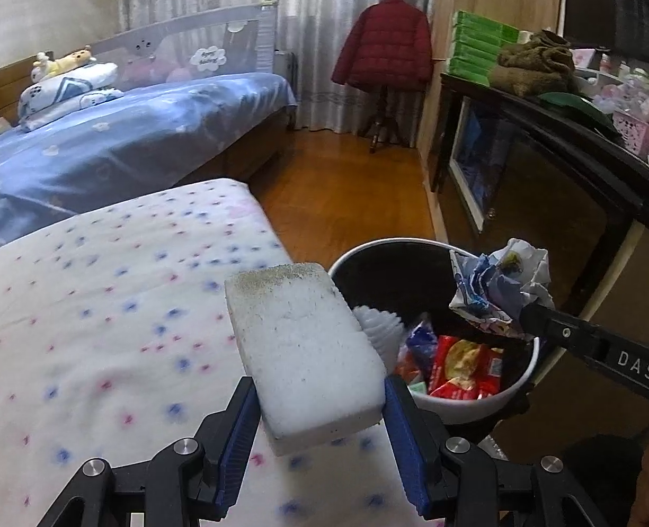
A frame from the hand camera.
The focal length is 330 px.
Estimate the distance between the camera and the spot at (386,123). [millimetres] No need to be exact. Write numbers in words.
Two thousand one hundred eighty-seven millimetres.

Note to self: check how much farther the spot at (114,135) is from the camera than the spot at (55,209). [millimetres] No need to be exact. Write numbers in words.
One hundred fifty-seven millimetres.

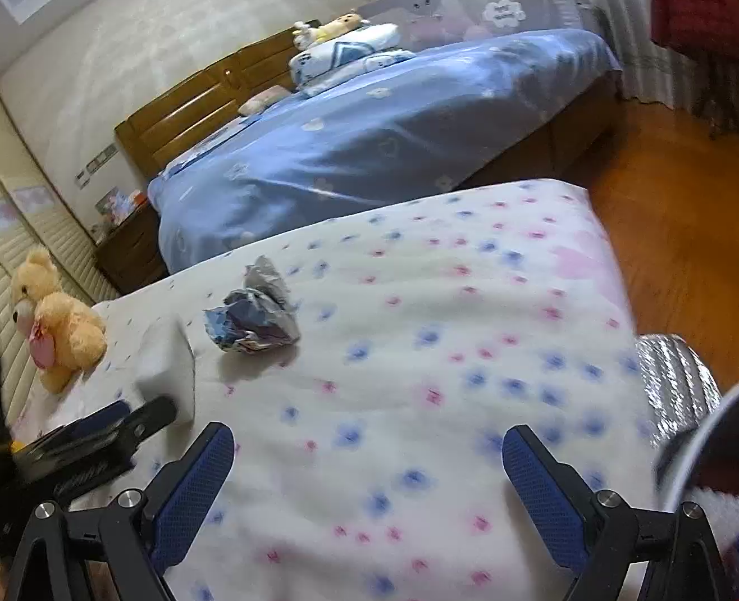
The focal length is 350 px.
Estimate the distance between the camera and the spot at (489,479). [millimetres] No need to be exact. Write numbers in words.
One hundred ten millimetres.

Note to self: check how much farther the spot at (282,382) is from the camera than the spot at (295,516). [millimetres] No need to be exact. Write numbers in words.
Sixty-one millimetres.

